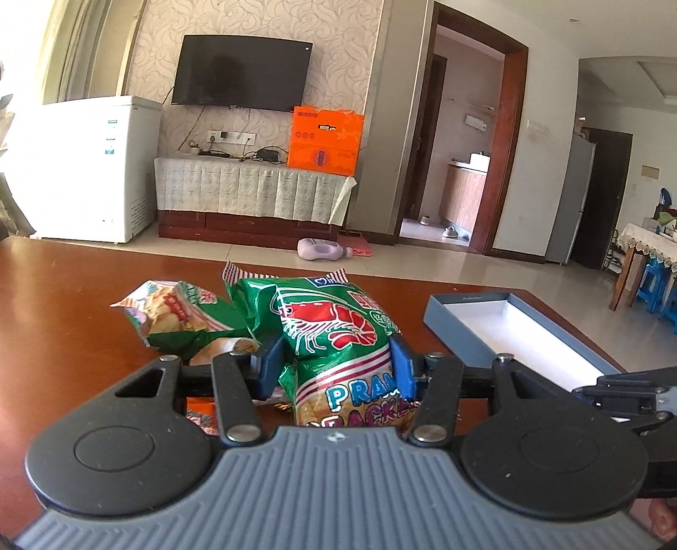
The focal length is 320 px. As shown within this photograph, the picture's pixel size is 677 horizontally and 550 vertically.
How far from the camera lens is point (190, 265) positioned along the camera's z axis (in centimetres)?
47.5

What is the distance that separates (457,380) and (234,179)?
6.175ft

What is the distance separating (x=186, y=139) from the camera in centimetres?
200.2

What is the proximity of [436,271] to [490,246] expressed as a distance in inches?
39.99

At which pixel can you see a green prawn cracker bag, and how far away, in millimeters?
(334, 334), 137 millimeters

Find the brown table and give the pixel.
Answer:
(64, 305)

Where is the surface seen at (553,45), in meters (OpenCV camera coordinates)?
(2.181, -2.191, 2.025)

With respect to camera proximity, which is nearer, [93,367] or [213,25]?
[93,367]

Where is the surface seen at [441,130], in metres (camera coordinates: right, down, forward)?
(1.277, -1.626, 3.495)

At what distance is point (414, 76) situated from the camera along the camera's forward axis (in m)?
2.029

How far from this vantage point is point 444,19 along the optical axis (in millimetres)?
1988

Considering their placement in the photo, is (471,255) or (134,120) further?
(471,255)

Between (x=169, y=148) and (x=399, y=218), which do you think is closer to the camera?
(x=169, y=148)

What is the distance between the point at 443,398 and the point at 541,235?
11.411 feet

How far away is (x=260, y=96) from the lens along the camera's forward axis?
75.73 inches

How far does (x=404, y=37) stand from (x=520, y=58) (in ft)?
3.951

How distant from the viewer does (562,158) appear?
2.518 m

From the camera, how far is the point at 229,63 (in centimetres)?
178.4

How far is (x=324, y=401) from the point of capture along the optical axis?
0.403ft
